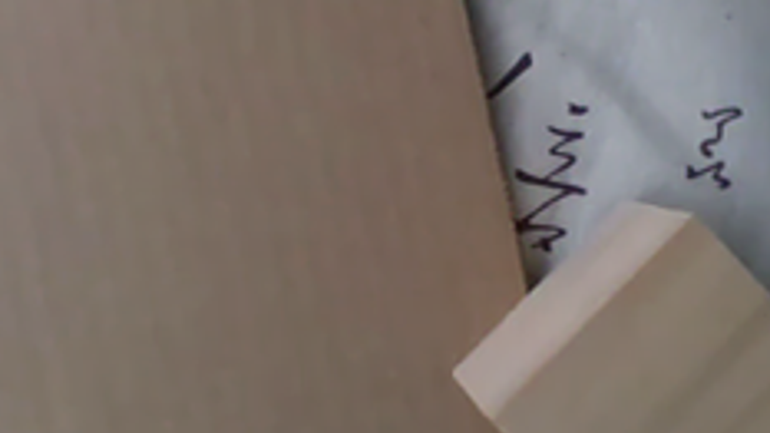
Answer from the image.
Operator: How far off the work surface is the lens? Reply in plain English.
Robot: It's 366 mm up.
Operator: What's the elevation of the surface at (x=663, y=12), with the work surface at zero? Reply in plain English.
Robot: It's 0 mm up.
